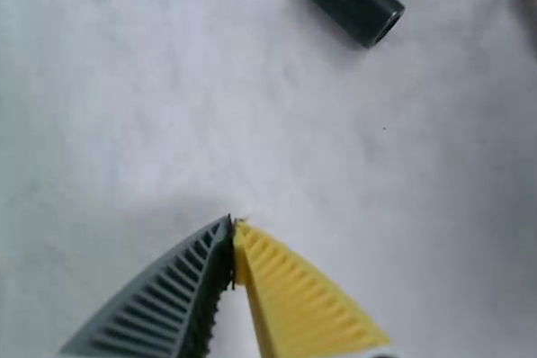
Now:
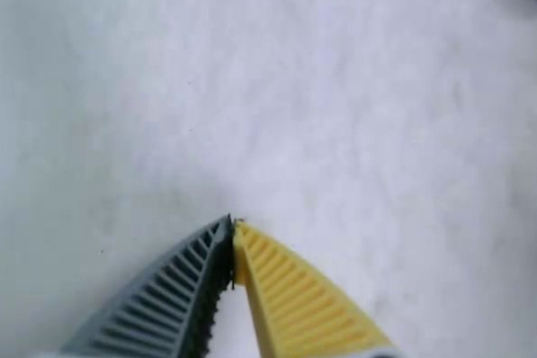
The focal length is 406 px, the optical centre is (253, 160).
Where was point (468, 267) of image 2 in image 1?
[349, 226]
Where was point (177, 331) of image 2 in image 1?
on the gripper
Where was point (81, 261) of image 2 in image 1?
out of view
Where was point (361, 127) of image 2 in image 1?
[212, 127]
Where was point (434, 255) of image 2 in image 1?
[315, 225]
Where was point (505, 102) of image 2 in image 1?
[337, 61]
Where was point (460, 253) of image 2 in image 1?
[338, 215]
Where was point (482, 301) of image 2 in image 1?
[373, 254]
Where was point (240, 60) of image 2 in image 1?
[81, 100]
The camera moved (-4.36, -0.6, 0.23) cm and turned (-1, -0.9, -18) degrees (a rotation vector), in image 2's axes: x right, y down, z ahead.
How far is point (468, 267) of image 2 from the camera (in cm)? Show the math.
Same point in image 1: (349, 226)
Lens distortion: small
Corrected for the turn = (349, 226) rotated by (1, 0.9, 18) degrees = (331, 246)
Disparity in x = 331 - 468 = -137 px
Pixels from centre = 331 - 253 = 78 px
Depth = (focal length * move right - pixels from centre * move ahead) / disparity = (406 * (-4.36) - 78 * 0.23) / (-137) = (-1770.16 - 17.94) / (-137) = -1788.1 / (-137) = 13.1 cm
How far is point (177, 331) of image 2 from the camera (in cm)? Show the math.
Same point in image 1: it moves with the camera, so can't triangulate
Estimated depth ≈ 8.5 cm
